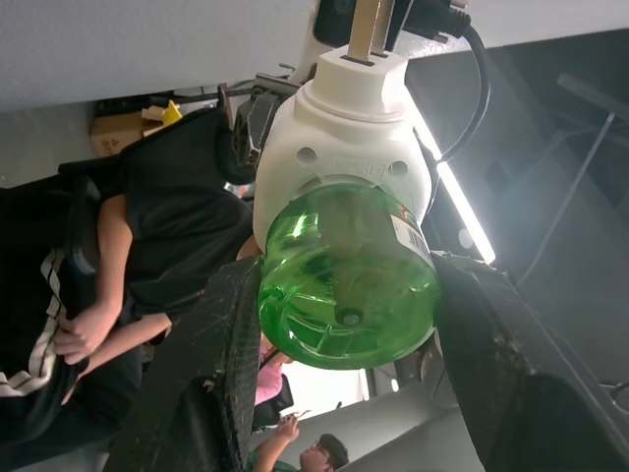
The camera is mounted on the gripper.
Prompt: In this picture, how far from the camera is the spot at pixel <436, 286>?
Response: 8.4cm or so.

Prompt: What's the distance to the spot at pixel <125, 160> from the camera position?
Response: About 83.4cm from the camera.

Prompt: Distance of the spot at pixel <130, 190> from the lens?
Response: The camera is 82.5cm from the spot at pixel <130, 190>.

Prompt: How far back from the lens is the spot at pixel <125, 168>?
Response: The depth is 83.2cm.

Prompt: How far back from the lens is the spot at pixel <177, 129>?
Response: Depth: 83.5cm.

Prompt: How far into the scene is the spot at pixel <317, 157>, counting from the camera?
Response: It's 10.2cm away.

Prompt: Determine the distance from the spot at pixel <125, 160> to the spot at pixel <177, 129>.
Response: Roughly 13.1cm in a straight line.

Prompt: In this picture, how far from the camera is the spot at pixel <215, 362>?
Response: The spot at pixel <215, 362> sits about 6.2cm away.

